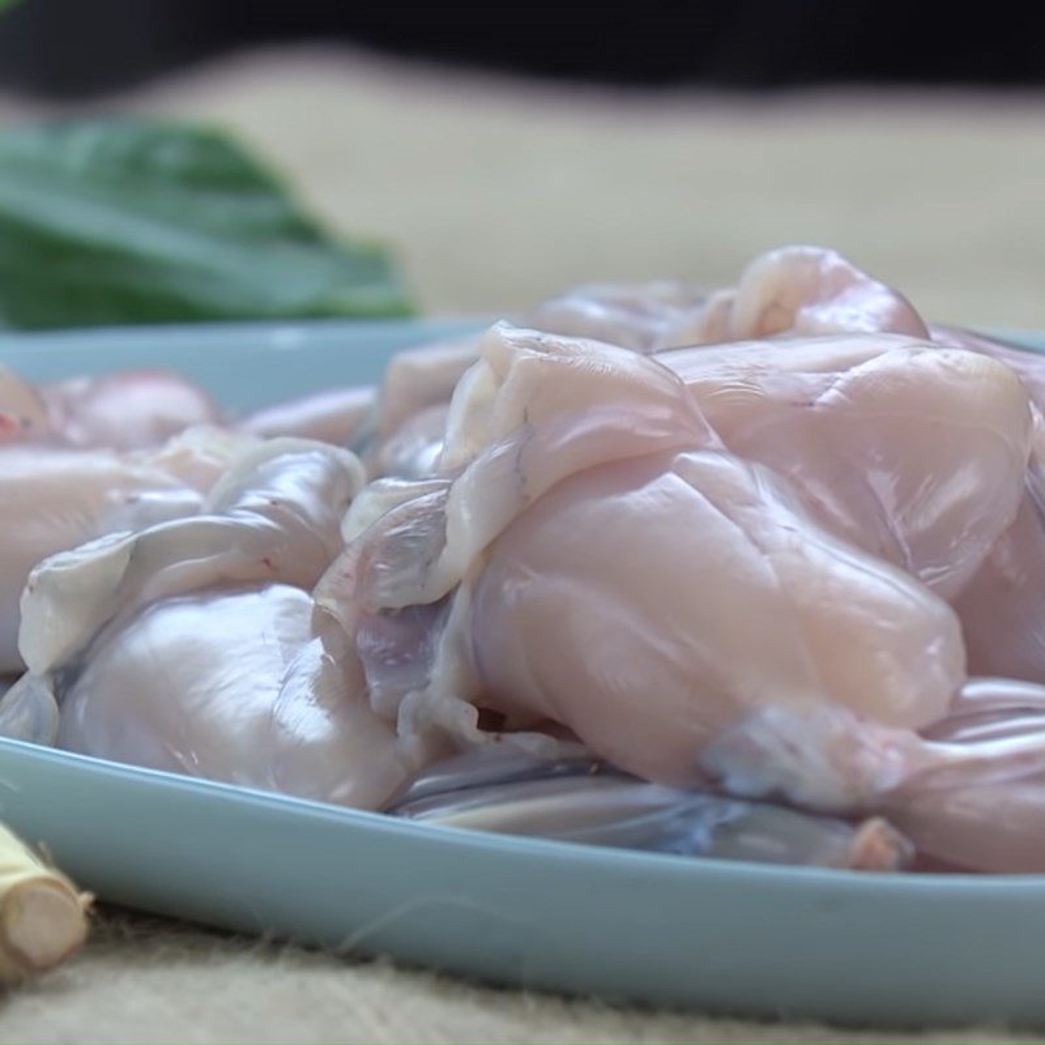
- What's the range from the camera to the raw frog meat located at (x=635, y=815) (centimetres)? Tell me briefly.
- Approximately 35.2 cm.
